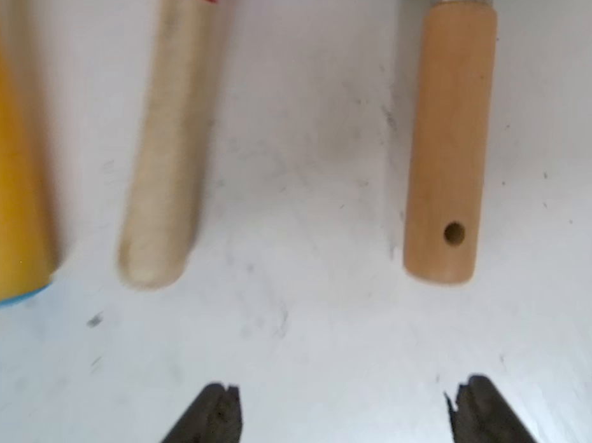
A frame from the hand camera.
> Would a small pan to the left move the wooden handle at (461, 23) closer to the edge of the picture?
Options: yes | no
yes
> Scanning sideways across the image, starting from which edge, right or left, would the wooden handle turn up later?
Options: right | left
left
